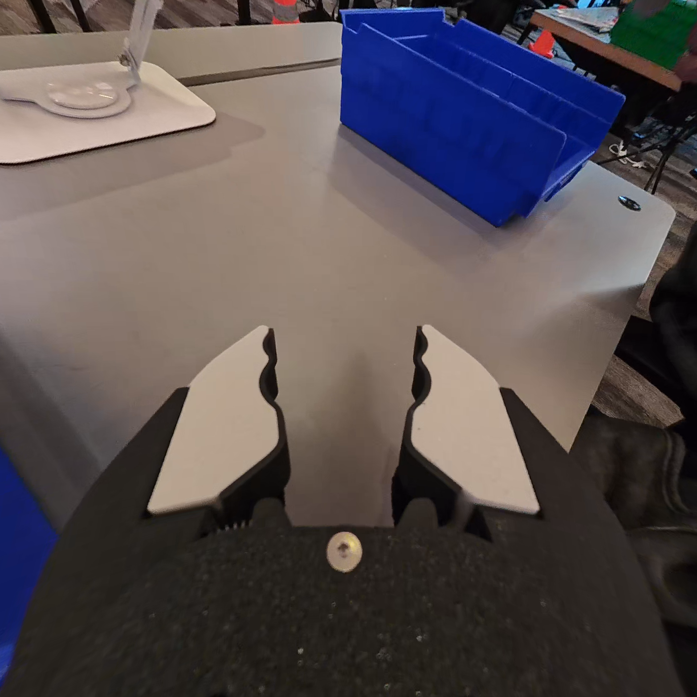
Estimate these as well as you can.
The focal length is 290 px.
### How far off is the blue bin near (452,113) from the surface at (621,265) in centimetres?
26.7 centimetres.

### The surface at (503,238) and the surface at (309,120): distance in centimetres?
29.8 centimetres.

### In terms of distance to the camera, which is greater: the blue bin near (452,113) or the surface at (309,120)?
The surface at (309,120).

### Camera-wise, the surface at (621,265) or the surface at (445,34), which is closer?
The surface at (621,265).

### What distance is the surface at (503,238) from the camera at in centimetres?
33.5 centimetres.

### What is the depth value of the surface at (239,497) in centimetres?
6.4 centimetres.

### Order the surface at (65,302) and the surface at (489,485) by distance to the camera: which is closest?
The surface at (489,485).

